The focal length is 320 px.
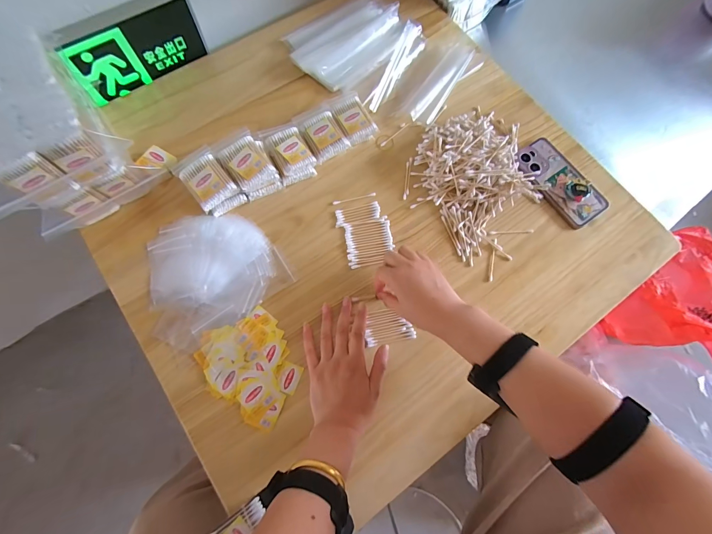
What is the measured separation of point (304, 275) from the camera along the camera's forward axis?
1.617ft

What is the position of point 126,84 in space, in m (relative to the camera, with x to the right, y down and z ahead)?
(-0.392, -0.311, 0.550)

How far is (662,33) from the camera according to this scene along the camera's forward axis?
0.861 m

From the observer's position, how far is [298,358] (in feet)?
1.506

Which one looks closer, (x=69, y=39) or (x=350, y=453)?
(x=350, y=453)

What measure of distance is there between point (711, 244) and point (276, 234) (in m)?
1.030

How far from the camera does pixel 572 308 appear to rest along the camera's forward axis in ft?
1.607

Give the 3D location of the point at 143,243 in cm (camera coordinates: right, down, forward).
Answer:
(-32.5, -3.5, 49.2)

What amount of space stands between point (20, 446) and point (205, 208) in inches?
36.27

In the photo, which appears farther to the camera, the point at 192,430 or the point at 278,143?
the point at 278,143

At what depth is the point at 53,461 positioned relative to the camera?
2.780ft

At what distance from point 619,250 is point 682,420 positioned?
38.8 centimetres

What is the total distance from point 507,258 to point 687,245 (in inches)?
25.61

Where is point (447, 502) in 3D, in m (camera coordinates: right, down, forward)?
(0.232, 0.596, 0.817)

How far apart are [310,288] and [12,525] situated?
1026 mm

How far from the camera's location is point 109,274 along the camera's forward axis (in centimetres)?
47.6

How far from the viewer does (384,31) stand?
0.597m

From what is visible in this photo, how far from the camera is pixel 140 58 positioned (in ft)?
1.761

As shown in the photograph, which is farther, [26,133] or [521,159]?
[521,159]

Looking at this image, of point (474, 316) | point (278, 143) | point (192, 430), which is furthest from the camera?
point (278, 143)

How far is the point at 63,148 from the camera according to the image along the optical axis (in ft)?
1.247

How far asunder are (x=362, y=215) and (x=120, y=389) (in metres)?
0.916

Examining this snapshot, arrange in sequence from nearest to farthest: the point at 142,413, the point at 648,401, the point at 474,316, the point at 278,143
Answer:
the point at 474,316
the point at 278,143
the point at 648,401
the point at 142,413
